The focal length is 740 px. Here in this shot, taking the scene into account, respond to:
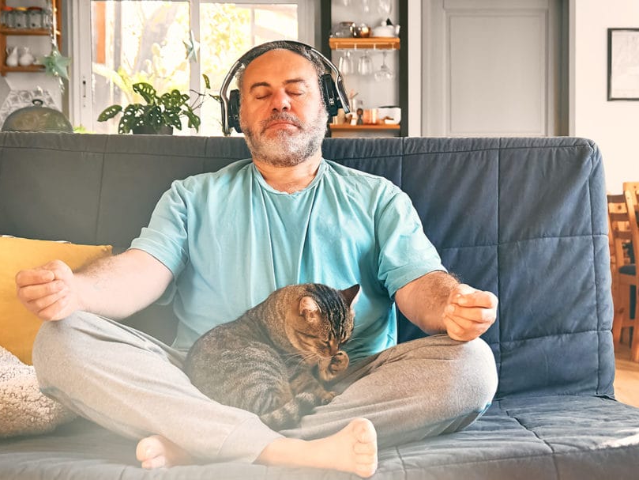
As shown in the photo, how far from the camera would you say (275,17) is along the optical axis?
5.90 m

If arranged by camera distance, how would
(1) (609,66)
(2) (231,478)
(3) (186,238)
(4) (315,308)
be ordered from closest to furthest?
(2) (231,478)
(4) (315,308)
(3) (186,238)
(1) (609,66)

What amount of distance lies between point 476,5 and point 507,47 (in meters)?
0.41

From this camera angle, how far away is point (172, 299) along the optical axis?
4.74 ft

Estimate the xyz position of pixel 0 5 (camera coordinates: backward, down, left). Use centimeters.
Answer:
(-544, -176, 240)

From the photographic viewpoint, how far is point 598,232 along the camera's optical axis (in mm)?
1590

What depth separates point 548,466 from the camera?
107 cm

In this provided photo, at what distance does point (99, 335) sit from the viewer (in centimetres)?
111

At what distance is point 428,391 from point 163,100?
147 cm

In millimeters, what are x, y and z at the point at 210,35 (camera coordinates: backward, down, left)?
(-5861, -1636, 872)

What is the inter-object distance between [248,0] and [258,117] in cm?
468

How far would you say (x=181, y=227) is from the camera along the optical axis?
1424 mm

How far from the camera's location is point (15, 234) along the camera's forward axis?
5.51ft

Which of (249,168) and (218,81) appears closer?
(249,168)

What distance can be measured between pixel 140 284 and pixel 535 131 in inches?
202

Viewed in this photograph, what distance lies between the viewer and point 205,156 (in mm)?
1681

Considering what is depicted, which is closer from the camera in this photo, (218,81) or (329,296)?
(329,296)

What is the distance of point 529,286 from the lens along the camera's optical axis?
1565 mm

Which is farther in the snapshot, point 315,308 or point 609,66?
point 609,66

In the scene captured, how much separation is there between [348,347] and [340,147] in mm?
550

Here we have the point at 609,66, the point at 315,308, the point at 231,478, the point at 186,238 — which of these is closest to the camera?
the point at 231,478

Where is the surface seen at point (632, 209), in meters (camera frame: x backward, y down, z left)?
(-3.65, -0.15, -1.52)

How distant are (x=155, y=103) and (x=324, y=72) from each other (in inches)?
35.1
